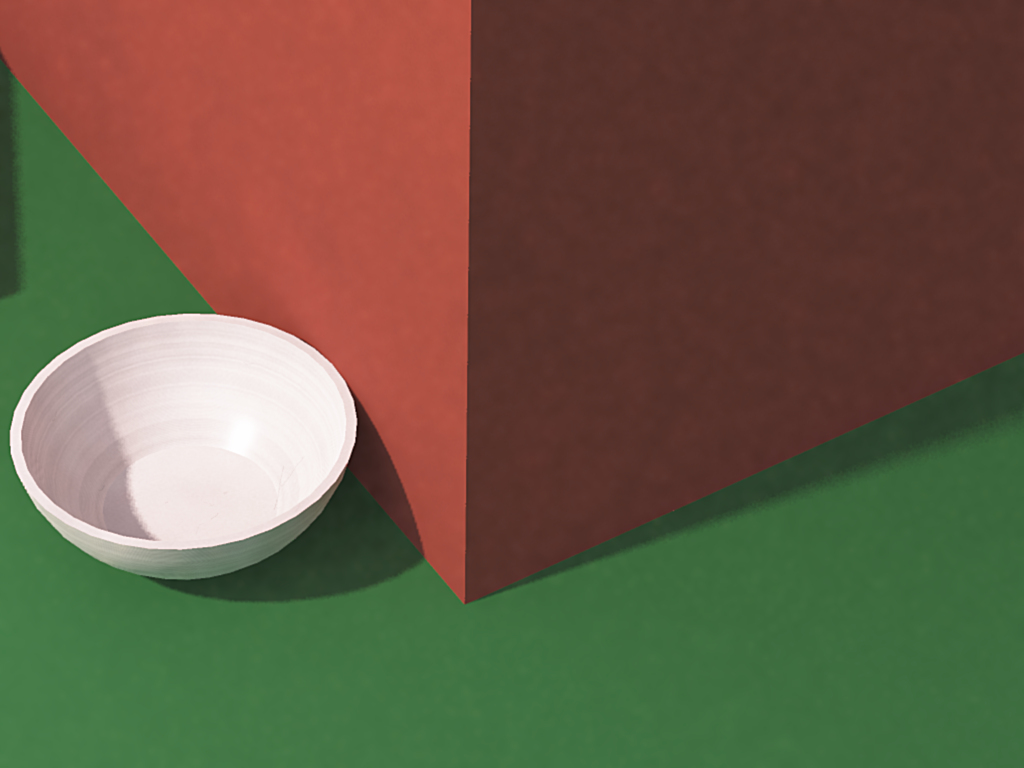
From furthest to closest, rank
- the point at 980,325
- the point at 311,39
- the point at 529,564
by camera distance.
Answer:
the point at 980,325 > the point at 529,564 > the point at 311,39

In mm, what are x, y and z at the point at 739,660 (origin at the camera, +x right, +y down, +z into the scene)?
(64, 77, 782)

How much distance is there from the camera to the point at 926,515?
826 mm

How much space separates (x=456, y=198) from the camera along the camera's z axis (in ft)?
2.31

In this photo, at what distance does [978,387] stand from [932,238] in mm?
71

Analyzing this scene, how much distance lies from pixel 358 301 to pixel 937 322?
0.598 ft

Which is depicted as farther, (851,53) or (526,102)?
(851,53)

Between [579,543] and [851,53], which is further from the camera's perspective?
[579,543]

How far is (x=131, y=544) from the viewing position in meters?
0.76

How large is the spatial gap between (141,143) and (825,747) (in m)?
0.30

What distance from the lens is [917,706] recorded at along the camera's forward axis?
770 millimetres

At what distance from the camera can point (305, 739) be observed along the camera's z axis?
0.76 meters

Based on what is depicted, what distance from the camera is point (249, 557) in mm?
775

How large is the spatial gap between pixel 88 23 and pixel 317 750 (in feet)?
0.88

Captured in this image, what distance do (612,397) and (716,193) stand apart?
6.7cm

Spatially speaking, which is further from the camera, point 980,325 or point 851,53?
point 980,325

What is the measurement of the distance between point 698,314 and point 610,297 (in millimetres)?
36

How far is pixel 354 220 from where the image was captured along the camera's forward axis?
2.509 feet

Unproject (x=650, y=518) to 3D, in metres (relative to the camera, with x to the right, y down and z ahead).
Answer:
(0.041, 0.040, 0.822)

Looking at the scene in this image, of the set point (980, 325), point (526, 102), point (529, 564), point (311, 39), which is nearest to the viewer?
point (526, 102)

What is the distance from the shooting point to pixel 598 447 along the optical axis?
2.583 ft

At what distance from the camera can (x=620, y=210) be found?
73.2 centimetres

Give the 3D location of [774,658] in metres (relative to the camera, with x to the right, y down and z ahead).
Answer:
(0.074, 0.077, 0.783)
